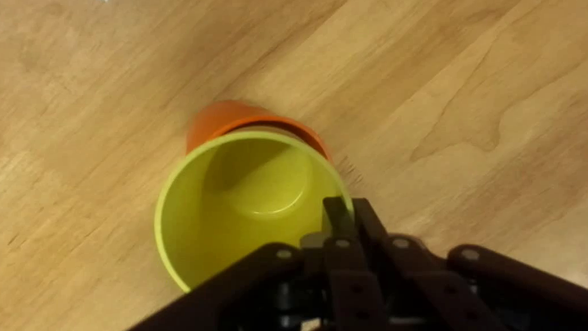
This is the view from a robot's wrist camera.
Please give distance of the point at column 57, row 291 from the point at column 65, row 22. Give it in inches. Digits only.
7.5
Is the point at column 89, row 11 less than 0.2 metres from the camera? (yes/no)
No.
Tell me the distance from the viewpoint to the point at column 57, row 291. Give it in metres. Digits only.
0.299
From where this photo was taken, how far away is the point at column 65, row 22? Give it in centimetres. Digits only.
25.5
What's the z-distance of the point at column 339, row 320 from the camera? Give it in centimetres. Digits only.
8.6
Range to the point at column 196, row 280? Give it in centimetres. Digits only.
17.0
